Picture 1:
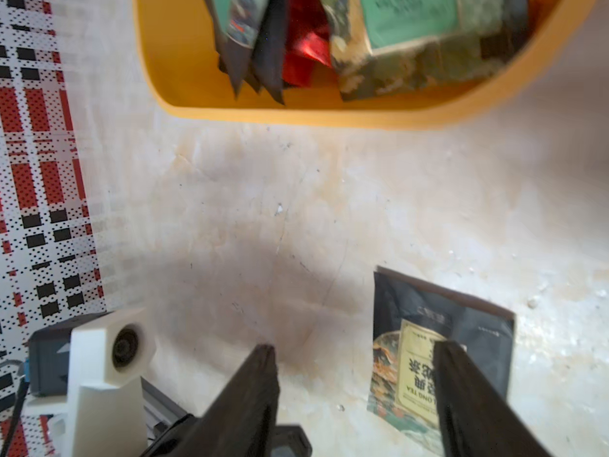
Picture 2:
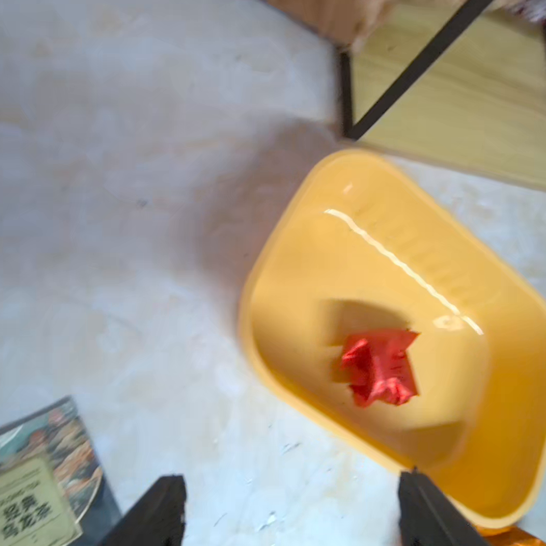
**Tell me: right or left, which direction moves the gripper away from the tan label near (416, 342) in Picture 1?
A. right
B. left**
B. left

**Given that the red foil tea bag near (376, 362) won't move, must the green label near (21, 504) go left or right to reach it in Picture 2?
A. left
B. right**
B. right

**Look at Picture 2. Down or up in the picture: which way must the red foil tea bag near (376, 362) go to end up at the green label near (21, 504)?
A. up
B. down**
B. down

